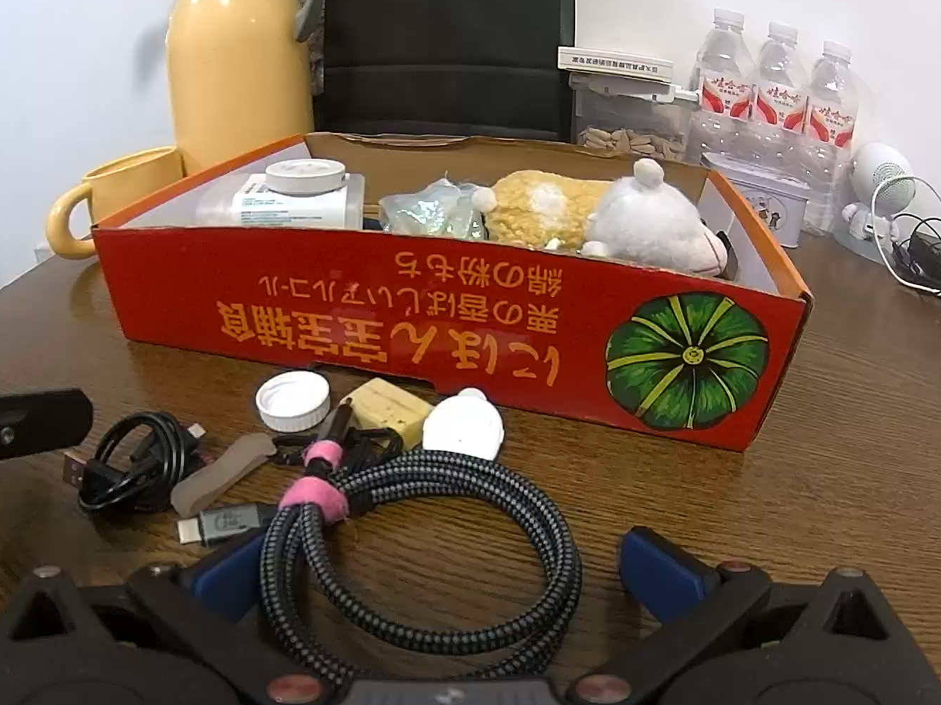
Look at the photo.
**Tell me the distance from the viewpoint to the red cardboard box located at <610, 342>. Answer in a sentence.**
The red cardboard box located at <610, 342> lies at roughly 177 mm from the camera.

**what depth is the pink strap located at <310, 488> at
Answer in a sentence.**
The photo places the pink strap located at <310, 488> at a depth of 143 mm.

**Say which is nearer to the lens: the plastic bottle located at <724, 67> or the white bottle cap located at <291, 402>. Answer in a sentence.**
Of the plastic bottle located at <724, 67> and the white bottle cap located at <291, 402>, the shallower in depth is the white bottle cap.

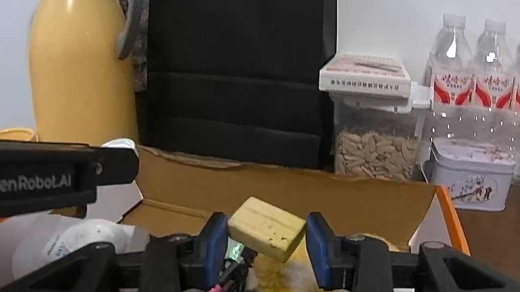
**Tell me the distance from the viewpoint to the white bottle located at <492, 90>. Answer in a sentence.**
The white bottle located at <492, 90> lies at roughly 412 mm from the camera.

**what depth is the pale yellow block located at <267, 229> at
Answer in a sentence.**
The photo places the pale yellow block located at <267, 229> at a depth of 145 mm.

